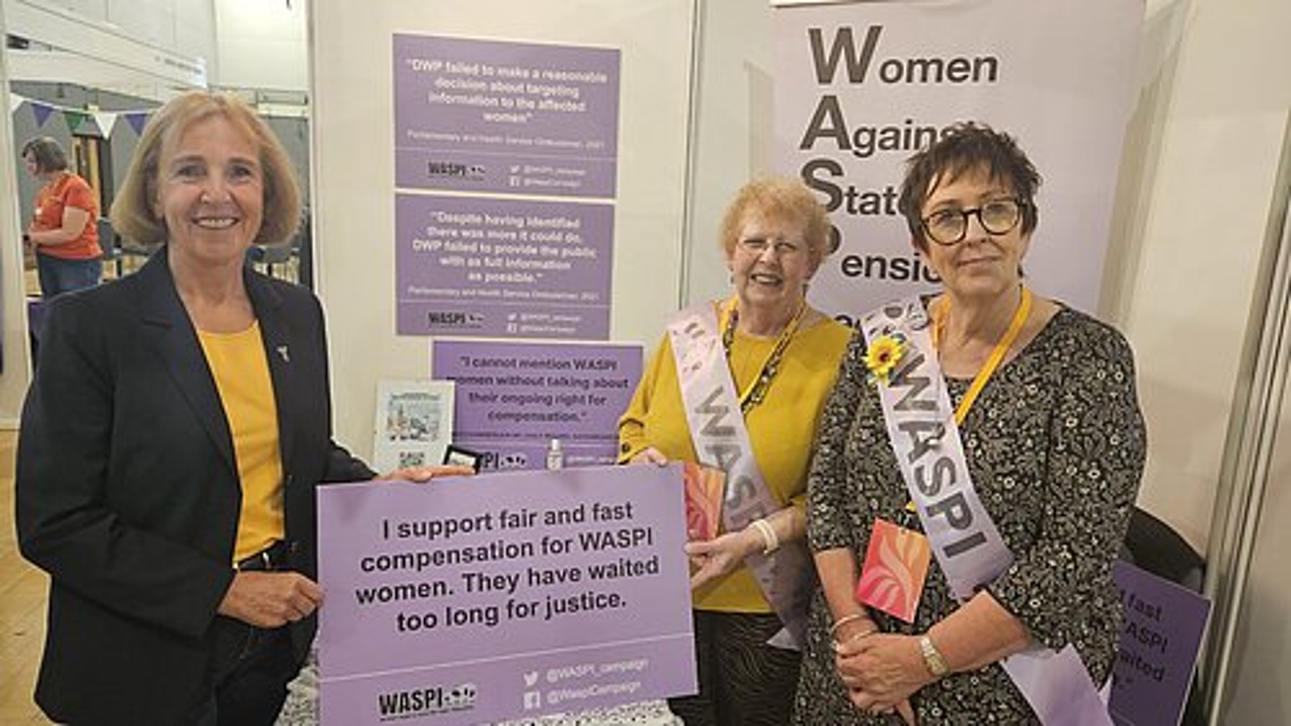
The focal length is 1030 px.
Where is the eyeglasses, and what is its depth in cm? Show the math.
Pixel: (985, 215)
Edges: (925, 231), (1026, 205)
Size in pixels = √((1026 - 925)² + (231 - 205)²) = 104 px
Physical size ≈ 13.9 cm
Distance = focal length · physical size / size in pixels = 1030 · 13.9 / 104 = 137.7 cm
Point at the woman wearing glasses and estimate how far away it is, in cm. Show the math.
Pixel: (969, 476)
Edges: (954, 719), (995, 135)
Size in pixels = √((995 - 954)² + (719 - 135)²) = 585 px
Physical size ≈ 78.5 cm
Distance = focal length · physical size / size in pixels = 1030 · 78.5 / 585 = 138.2 cm
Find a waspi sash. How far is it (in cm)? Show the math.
Pixel: (737, 466)
Edges: (682, 311), (801, 647)
Size in pixels = √((801 - 682)² + (647 - 311)²) = 356 px
Physical size ≈ 60.3 cm
Distance = focal length · physical size / size in pixels = 1030 · 60.3 / 356 = 174.5 cm
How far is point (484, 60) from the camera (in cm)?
232.9
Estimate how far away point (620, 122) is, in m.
2.425
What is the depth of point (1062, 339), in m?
1.353
